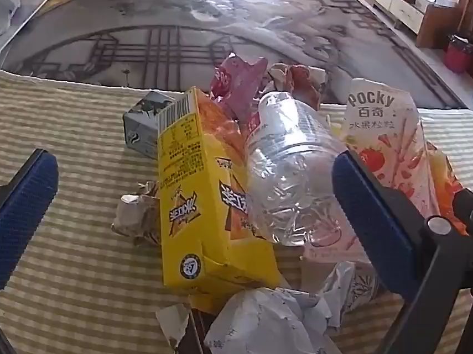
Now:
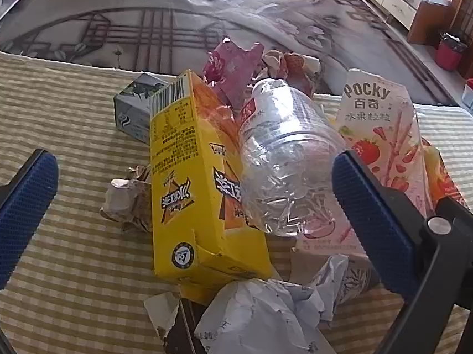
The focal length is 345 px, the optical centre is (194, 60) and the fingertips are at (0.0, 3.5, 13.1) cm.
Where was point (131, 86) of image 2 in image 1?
[139, 104]
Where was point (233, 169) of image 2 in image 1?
[239, 181]
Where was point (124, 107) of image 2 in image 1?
[133, 125]
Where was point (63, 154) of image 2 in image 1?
[75, 172]
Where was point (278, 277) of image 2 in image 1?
[287, 286]
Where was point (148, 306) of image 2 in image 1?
[160, 318]
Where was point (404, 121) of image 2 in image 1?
[409, 127]
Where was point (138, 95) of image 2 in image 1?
[146, 113]
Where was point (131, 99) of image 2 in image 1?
[140, 116]
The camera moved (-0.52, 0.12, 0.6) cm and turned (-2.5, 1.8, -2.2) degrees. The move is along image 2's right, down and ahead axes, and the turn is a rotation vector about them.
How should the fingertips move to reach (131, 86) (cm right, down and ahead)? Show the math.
Match in image 1: (139, 104)
Lens distortion: small
With the camera's turn undone = (139, 104) rotated by (2.5, -1.8, 2.2) degrees = (127, 87)
Parallax in x = 127 - 131 = -4 px, too small to triangulate
Estimated depth ≈ 32.7 cm
Right of the camera = (x - centre x) * depth / focal length = (131 - 194) * 32.7 / 345 = -6.0 cm
Down from the camera = (y - centre y) * depth / focal length = (86 - 60) * 32.7 / 345 = 2.5 cm
From the fingertips = (right, down, depth) - fingertips = (-6.0, 2.5, 32.7) - (0.0, 3.5, 13.1) = (-6.0, -1.0, 19.6) cm
Would closing now pinch that exact spot? no
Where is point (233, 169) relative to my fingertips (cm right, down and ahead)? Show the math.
Match in image 1: (239, 181)
Lens distortion: small
With the camera's turn undone = (239, 181) rotated by (2.5, -1.8, 2.2) degrees = (223, 165)
Parallax in x = 223 - 233 = -10 px
Pixels from centre = 223 - 194 = 29 px
Depth = (focal length * move right - pixels from centre * move ahead) / parallax = (345 * (-0.52) - 29 * 0.6) / (-10) = (-179.4 - 17.4) / (-10) = -196.8 / (-10) = 19.7 cm
Right of the camera ≈ 2.3 cm
Down from the camera ≈ 6.4 cm
From the fingertips = (right, down, depth) - fingertips = (2.3, 6.4, 19.7) - (0.0, 3.5, 13.1) = (2.3, 2.9, 6.6) cm
Would closing now pinch that exact spot? no
